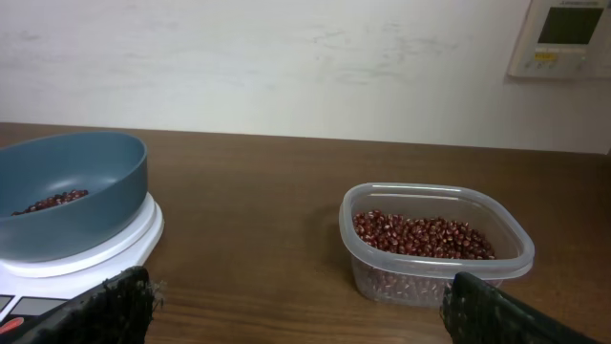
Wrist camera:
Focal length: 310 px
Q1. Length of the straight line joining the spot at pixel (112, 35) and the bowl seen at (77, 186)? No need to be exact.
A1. approximately 13 in

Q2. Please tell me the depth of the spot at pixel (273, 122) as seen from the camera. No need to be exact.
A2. approximately 24 in

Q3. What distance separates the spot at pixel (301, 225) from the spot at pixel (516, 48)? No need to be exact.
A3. approximately 19 in

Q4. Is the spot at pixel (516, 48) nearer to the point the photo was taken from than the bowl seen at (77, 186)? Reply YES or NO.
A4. NO

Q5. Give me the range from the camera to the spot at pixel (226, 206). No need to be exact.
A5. approximately 16 in

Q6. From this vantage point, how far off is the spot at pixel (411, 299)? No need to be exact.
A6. approximately 11 in

